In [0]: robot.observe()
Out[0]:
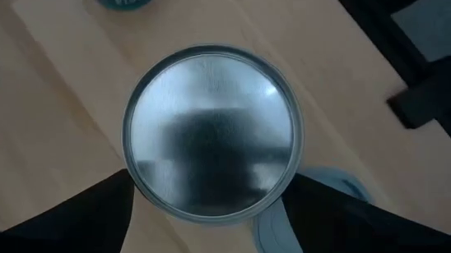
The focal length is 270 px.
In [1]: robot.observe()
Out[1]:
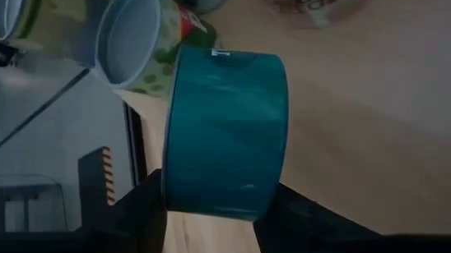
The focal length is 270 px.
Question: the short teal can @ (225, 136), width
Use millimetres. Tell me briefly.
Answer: The short teal can @ (225, 136) is approximately 34 mm in width.

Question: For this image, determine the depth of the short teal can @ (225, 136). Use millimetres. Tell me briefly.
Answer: Relative to the camera, the short teal can @ (225, 136) sits at a depth of 76 mm.

